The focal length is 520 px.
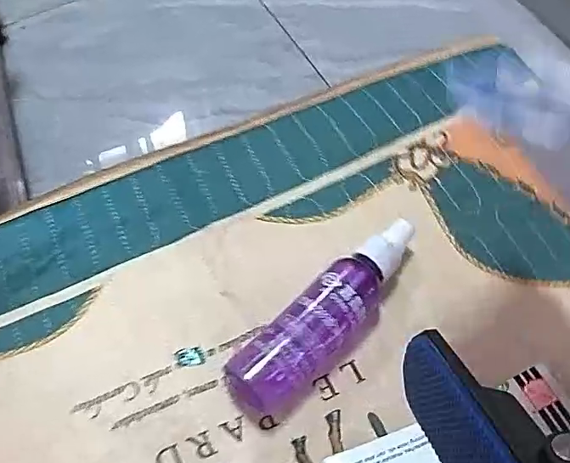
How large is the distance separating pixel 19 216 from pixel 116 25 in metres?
0.553

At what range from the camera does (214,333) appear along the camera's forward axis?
0.263 metres

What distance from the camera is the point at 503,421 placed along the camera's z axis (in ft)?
0.265

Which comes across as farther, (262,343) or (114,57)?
(114,57)

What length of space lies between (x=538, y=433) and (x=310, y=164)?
0.252 meters

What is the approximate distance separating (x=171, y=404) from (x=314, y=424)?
70mm

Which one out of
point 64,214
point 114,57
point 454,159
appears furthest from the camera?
point 114,57

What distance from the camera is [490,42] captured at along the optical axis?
38.2 cm

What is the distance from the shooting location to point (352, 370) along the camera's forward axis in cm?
25.7

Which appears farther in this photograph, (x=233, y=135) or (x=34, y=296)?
(x=233, y=135)

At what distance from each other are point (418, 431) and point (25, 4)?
88.8 centimetres

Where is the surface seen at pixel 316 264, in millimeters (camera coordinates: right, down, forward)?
(17, 18, 286)

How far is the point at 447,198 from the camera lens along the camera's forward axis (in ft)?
1.013

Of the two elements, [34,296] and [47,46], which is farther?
[47,46]

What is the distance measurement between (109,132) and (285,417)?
0.485m

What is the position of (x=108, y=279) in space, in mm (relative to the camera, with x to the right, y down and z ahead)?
(-95, 27, 273)

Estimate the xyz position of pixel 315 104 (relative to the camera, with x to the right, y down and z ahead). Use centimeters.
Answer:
(2.1, -8.2, 33.8)

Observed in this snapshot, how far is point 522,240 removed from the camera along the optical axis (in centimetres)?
29.6

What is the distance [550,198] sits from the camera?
1.017ft

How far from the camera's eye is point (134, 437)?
0.233m

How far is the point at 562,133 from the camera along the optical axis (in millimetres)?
134

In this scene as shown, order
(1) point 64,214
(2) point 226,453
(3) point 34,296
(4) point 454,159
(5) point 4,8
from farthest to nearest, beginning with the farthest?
(5) point 4,8 → (4) point 454,159 → (1) point 64,214 → (3) point 34,296 → (2) point 226,453
